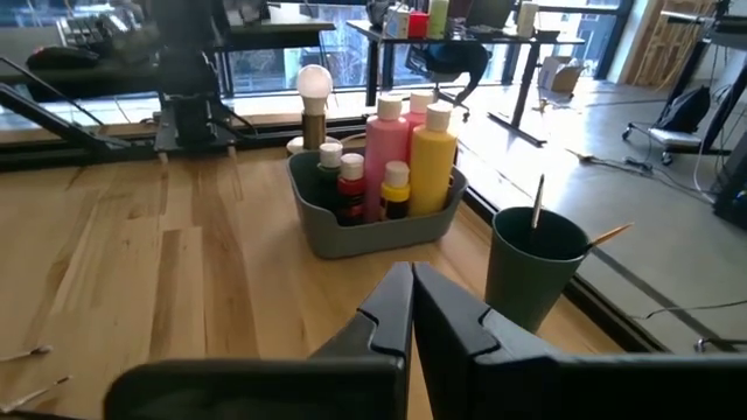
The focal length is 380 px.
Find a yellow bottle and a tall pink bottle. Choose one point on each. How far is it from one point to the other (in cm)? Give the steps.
Yellow bottle: at (434, 141), depth: about 41.1 cm
Tall pink bottle: at (388, 126), depth: about 43.1 cm
Gap in the image plane: about 5.5 cm
Depth gap = 43.1 - 41.1 = 2.0 cm
Total distance = sqrt(gap in the image plane^2 + depth gap^2) = sqrt(5.5^2 + 2.0^2) = 5.9 cm
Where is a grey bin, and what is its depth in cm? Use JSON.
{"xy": [335, 240], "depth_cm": 41.8}
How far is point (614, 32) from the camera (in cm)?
456.2
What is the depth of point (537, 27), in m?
2.60
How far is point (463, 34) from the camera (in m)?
2.39
